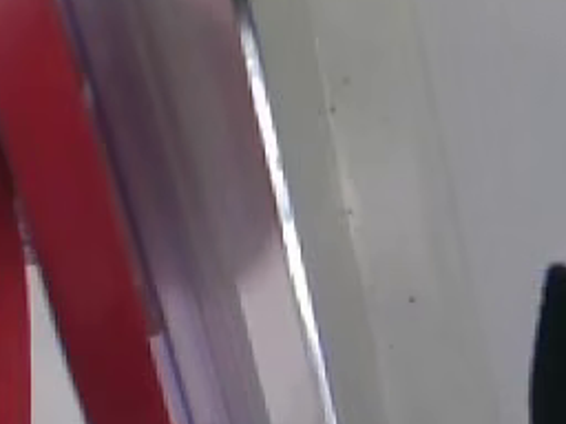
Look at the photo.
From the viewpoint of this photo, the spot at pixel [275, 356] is 20.8 centimeters away.
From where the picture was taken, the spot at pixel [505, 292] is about 20.3 centimeters away.
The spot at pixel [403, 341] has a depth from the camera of 20.8 centimeters.
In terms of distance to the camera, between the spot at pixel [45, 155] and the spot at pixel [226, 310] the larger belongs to the spot at pixel [226, 310].
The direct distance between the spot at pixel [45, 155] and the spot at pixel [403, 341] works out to 11.5 centimeters.
